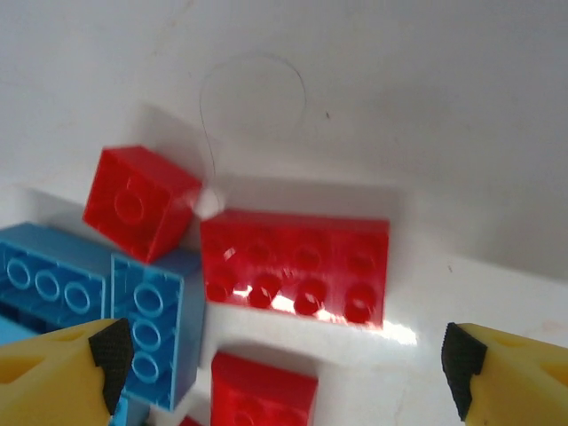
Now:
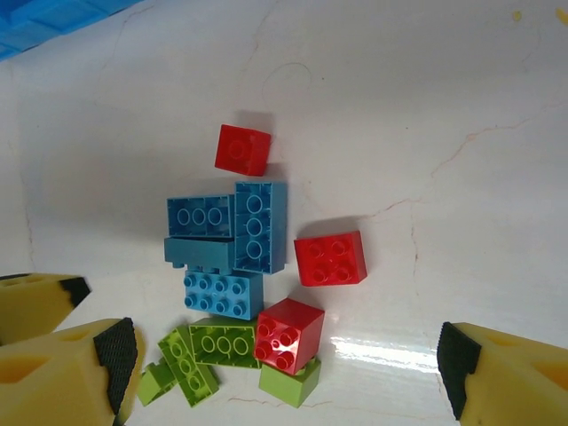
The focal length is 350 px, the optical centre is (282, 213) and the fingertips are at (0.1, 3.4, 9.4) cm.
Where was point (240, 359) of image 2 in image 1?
out of view
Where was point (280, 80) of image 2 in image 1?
[241, 79]
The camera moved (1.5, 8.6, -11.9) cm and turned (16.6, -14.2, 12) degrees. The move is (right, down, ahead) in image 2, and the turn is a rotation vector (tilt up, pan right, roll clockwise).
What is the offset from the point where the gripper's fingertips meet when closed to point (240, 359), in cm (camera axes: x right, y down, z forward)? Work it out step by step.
In image 1: out of view, so can't triangulate
Estimated depth ≈ 26.1 cm
Right of the camera = (x - centre x) * depth / focal length = (240 - 282) * 26.1 / 350 = -3.1 cm
Down from the camera = (y - centre y) * depth / focal length = (359 - 213) * 26.1 / 350 = 10.9 cm
Offset = (right, down, depth) - fingertips = (-3.1, 10.9, 26.1) - (0.1, 3.4, 9.4) = (-3.2, 7.5, 16.7) cm
Would the fingertips close on that exact spot? no
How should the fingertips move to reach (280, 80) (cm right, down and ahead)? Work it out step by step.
In image 1: (241, 79)
Lens distortion: small
Without the rotation = (241, 79) rotated by (-16.6, 14.2, -12) degrees = (313, 188)
Shift in y = 188 - 80 = 108 px
Pixels from centre = 188 - 213 = -25 px
Depth = (focal length * move down - pixels from centre * move ahead) / shift = (350 * 8.6 - (-25) * (-11.9)) / 108 = (3010 - 297.5) / 108 = 2712.5 / 108 = 25.1 cm
Right of the camera = (x - centre x) * depth / focal length = (280 - 282) * 25.1 / 350 = -0.1 cm
Down from the camera = (y - centre y) * depth / focal length = (80 - 213) * 25.1 / 350 = -9.5 cm
Offset = (right, down, depth) - fingertips = (-0.1, -9.5, 25.1) - (0.1, 3.4, 9.4) = (-0.2, -12.9, 15.7) cm
Would the fingertips close on that exact spot? no
